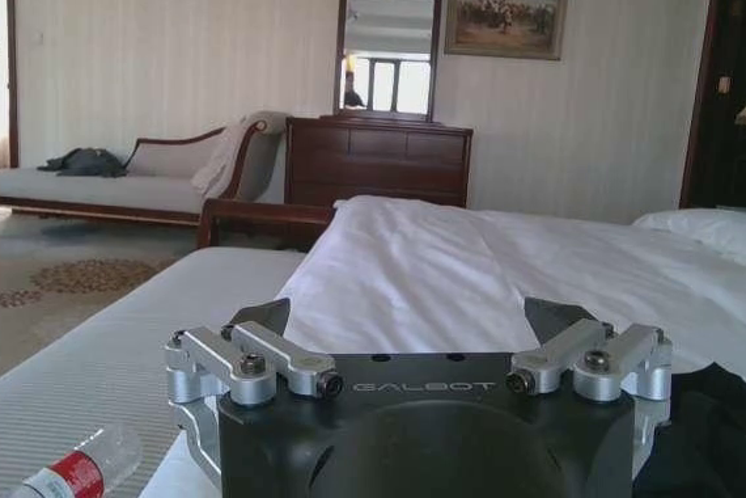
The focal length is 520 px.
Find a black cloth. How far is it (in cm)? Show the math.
Location: (83, 163)
Opposite edges: (48, 160), (122, 163)
Apparent span = √((122 − 48)² + (163 − 160)²) = 74 px
Actual span ≈ 49.4 cm
Distance from the camera = focal length × actual span / apparent span = 520 × 49.4 / 74 = 347.1 cm
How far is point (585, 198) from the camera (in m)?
3.674
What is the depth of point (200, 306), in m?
1.178
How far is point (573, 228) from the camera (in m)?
1.496
